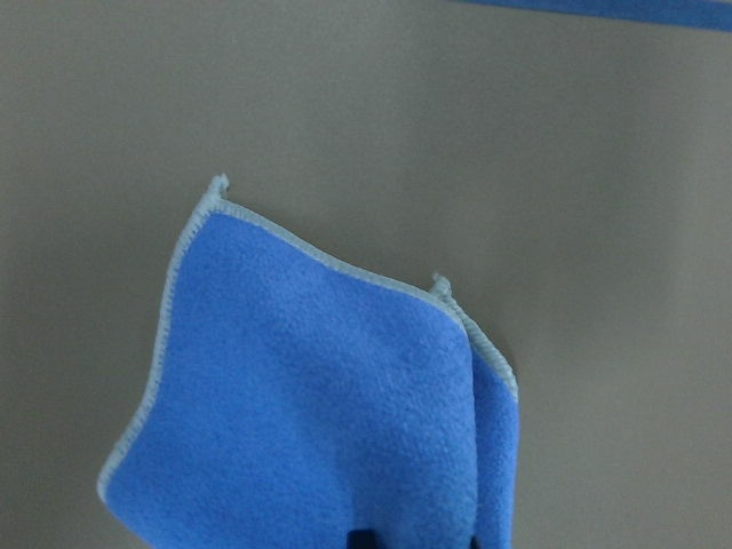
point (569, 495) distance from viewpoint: 0.21 meters.
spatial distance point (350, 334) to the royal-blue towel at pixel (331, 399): 0.02 meters.
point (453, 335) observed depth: 0.18 meters.
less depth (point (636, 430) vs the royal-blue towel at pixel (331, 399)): The royal-blue towel at pixel (331, 399).
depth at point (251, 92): 0.19 meters.
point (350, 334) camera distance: 0.18 meters.
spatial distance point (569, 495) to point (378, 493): 0.09 meters.
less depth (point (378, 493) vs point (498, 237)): Point (378, 493).
